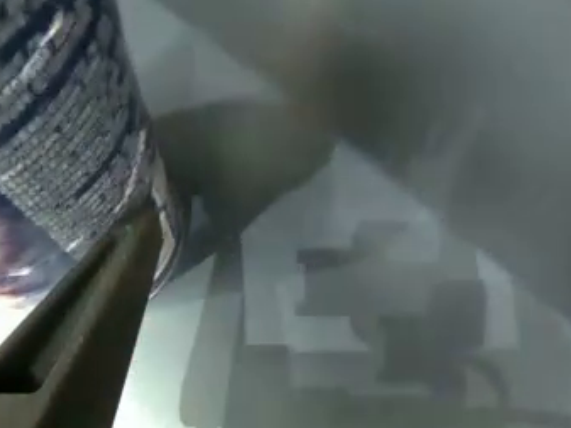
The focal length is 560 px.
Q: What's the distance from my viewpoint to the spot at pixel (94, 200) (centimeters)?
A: 13.8
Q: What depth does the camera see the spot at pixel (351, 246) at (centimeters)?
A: 24.1
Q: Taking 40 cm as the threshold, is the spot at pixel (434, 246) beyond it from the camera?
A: No
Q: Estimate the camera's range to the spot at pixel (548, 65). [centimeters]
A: 27.6
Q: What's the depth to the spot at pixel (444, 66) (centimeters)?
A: 27.1
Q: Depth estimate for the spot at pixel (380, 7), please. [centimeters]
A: 27.6
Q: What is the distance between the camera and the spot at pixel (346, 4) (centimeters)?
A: 27.6
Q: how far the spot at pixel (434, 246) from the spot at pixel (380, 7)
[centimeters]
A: 12.3
